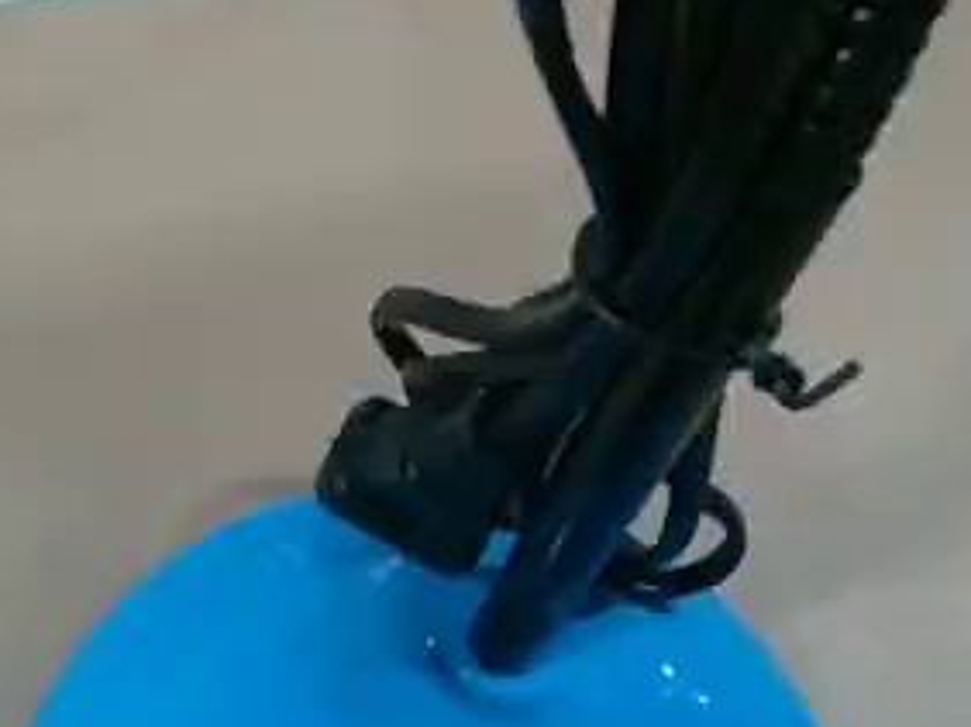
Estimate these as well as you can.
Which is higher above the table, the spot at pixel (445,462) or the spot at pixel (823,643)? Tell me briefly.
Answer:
The spot at pixel (445,462) is higher.
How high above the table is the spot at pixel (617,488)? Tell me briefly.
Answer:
It's 8.0 centimeters up.
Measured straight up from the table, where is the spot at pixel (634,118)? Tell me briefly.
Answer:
Its height is 13.3 centimeters.
